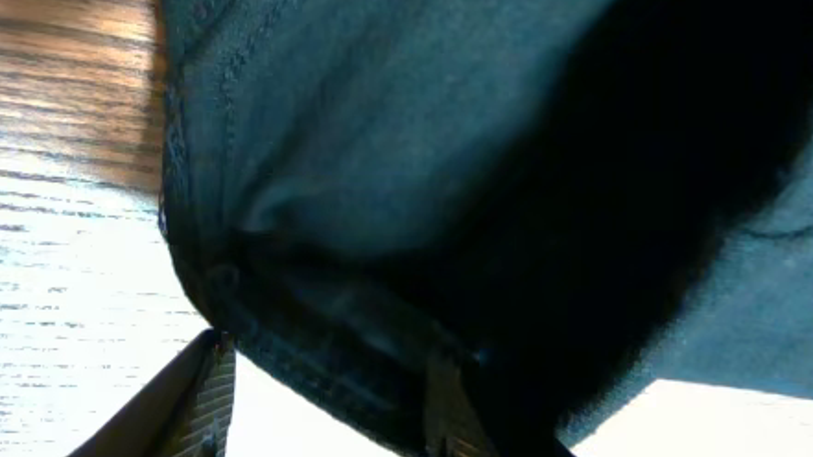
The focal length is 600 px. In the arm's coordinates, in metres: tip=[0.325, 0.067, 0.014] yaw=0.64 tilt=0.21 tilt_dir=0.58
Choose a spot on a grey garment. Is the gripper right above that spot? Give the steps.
Grey garment: at (546, 54)
Spot straight below the gripper: (318, 326)
Gap right in the picture ≈ 0.045 m
Gap up in the picture ≈ 0.041 m
Picture right, in the arm's axes = (cos(yaw), sin(yaw)) = (cos(0.64), sin(0.64)) = (0.802, 0.597)
Picture up, in the arm's axes = (-sin(yaw), cos(yaw)) = (-0.597, 0.802)
Move = gap right * picture right + gap up * picture up = 0.045 * (0.802, 0.597) + 0.041 * (-0.597, 0.802) = (0.012, 0.060) m
Target = tip + move = (0.325, 0.067) + (0.012, 0.060) = (0.337, 0.127) m
Length of the move = sqrt(0.012^2 + 0.060^2) = 0.061 m
Lined up (within 0.02 m)? 0.061 >= 0.02, so no
